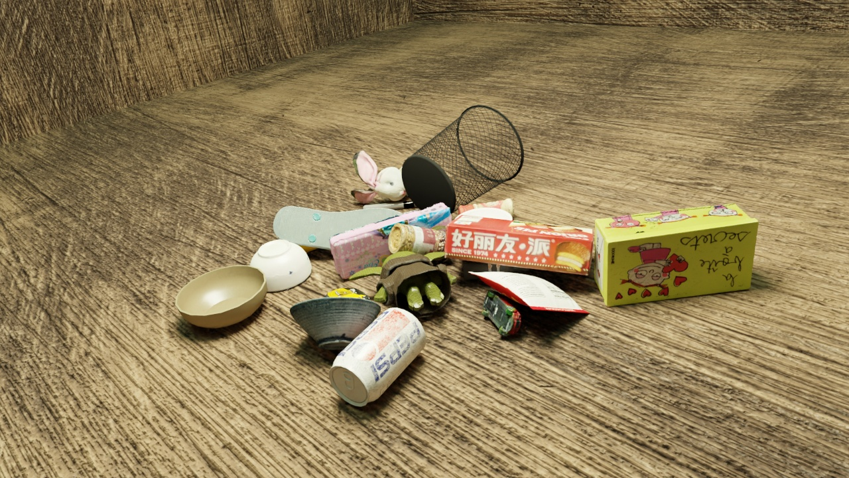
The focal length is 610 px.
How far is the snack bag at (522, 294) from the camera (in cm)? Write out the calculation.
Opposite edges: (470, 273), (588, 312)
Actual size parallel to the image plane ≈ 19.1 cm
Size in pixels = sqrt((588 - 470)^2 + (312 - 273)^2) = 124 px
Depth = focal length * actual size / size in pixels = 610 * 19.1 / 124 = 94.0 cm
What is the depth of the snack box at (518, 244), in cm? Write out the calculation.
Opposite edges: (446, 235), (591, 252)
Actual size parallel to the image plane ≈ 24.6 cm
Size in pixels = sqrt((591 - 446)^2 + (252 - 235)^2) = 146 px
Depth = focal length * actual size / size in pixels = 610 * 24.6 / 146 = 102.8 cm
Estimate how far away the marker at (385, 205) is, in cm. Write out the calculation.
Opposite edges: (363, 208), (413, 203)
Actual size parallel to the image plane ≈ 11.1 cm
Size in pixels = sqrt((413 - 363)^2 + (208 - 203)^2) = 50 px
Depth = focal length * actual size / size in pixels = 610 * 11.1 / 50 = 135.4 cm
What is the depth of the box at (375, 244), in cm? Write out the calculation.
Opposite edges: (331, 251), (449, 211)
Actual size parallel to the image plane ≈ 23.2 cm
Size in pixels = sqrt((449 - 331)^2 + (251 - 211)^2) = 125 px
Depth = focal length * actual size / size in pixels = 610 * 23.2 / 125 = 113.2 cm
